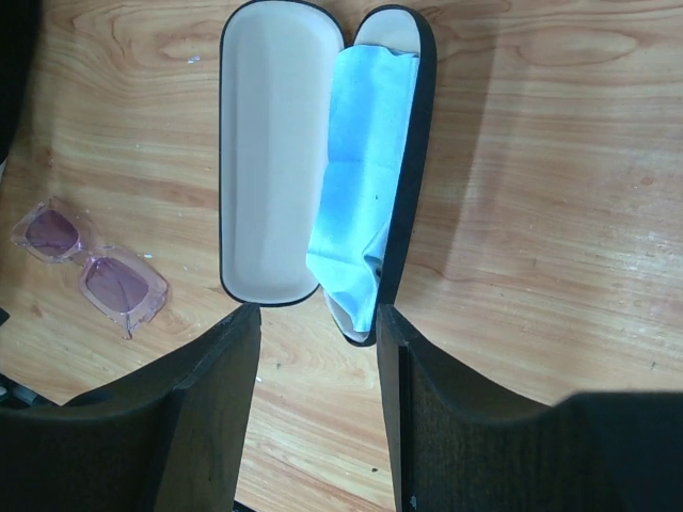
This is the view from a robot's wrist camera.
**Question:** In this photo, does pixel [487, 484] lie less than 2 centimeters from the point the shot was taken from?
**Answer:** Nope.

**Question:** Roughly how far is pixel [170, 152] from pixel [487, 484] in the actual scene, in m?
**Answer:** Approximately 0.302 meters.

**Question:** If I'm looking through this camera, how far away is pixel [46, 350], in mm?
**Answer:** It's roughly 470 millimeters from the lens.

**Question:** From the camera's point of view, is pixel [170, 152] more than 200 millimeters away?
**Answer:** Yep.

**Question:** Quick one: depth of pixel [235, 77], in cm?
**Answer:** Depth: 21.6 centimeters.

